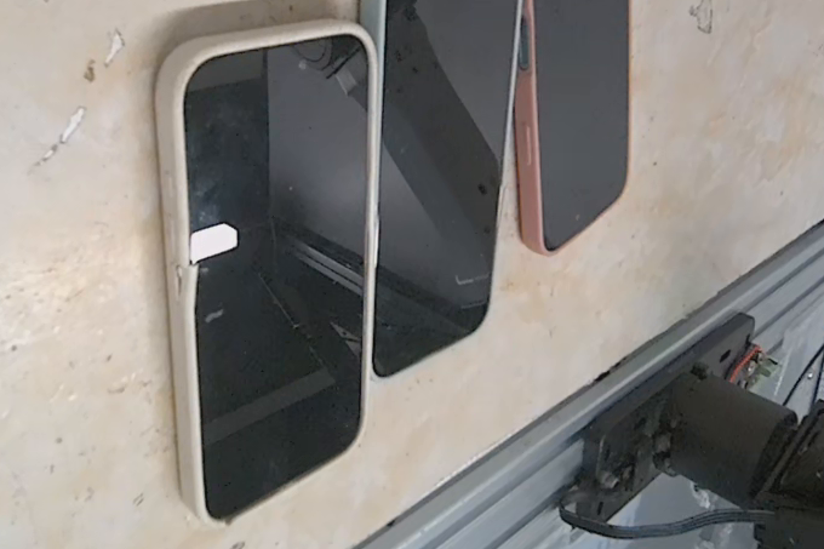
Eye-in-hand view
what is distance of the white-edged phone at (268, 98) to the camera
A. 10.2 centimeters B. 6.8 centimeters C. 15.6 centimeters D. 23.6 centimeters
D
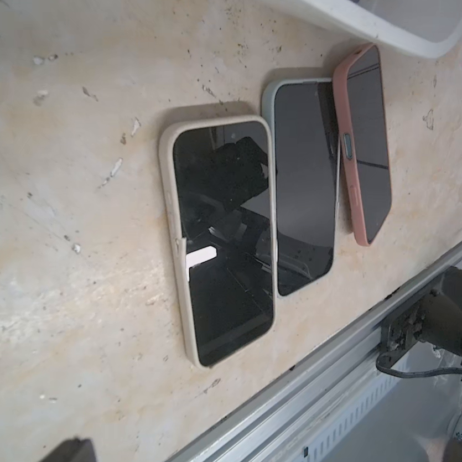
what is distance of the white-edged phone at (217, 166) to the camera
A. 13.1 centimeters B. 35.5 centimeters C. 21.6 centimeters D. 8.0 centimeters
C
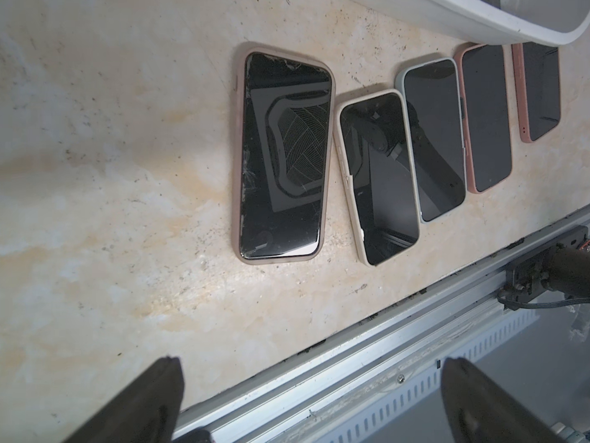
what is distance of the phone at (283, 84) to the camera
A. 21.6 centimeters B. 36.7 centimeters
A
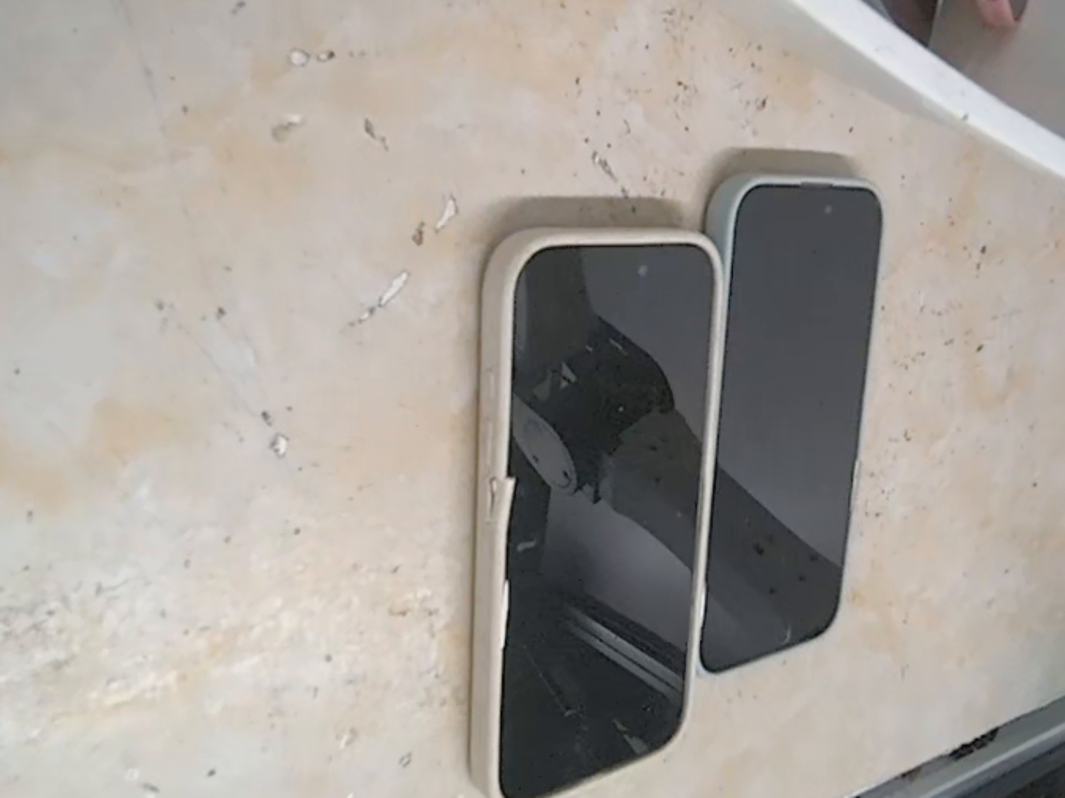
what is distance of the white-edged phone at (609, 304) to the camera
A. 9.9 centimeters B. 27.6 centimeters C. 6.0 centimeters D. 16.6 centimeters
B
